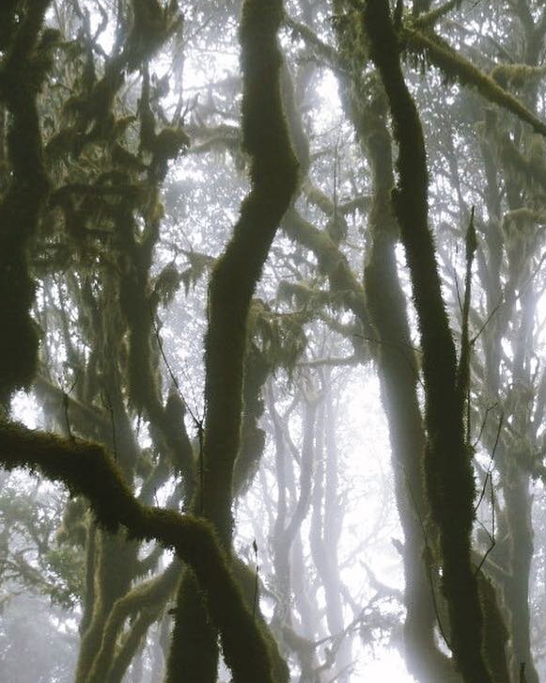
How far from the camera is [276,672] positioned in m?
9.72

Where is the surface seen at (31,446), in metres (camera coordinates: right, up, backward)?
(-1.25, -0.56, -5.47)

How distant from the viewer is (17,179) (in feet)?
30.3

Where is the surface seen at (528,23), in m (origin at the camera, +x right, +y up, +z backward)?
(3.81, 4.66, -15.56)

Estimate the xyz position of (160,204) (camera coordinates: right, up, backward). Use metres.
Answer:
(-1.27, 1.54, -12.32)

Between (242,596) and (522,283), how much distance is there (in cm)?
1243

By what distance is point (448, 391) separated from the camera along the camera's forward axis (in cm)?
589

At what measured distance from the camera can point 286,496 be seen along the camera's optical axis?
2361 centimetres

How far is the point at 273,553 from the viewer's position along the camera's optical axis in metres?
21.2

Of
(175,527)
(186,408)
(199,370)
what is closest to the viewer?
(175,527)

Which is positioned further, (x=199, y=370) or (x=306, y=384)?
(x=199, y=370)

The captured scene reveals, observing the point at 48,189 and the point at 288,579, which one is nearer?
the point at 48,189

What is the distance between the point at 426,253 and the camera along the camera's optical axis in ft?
20.8

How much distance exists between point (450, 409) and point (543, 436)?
1118 centimetres

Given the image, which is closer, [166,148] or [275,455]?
[166,148]

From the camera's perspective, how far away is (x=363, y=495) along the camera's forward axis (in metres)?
32.4

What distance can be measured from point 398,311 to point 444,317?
5.58 meters

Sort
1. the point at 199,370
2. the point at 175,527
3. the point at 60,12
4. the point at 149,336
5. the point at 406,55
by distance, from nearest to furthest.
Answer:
1. the point at 175,527
2. the point at 406,55
3. the point at 149,336
4. the point at 60,12
5. the point at 199,370

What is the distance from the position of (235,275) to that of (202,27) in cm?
1282

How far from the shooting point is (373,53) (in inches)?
259

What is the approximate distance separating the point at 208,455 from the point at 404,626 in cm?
518

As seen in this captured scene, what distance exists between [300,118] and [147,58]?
17.0 ft

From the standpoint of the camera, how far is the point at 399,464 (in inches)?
462
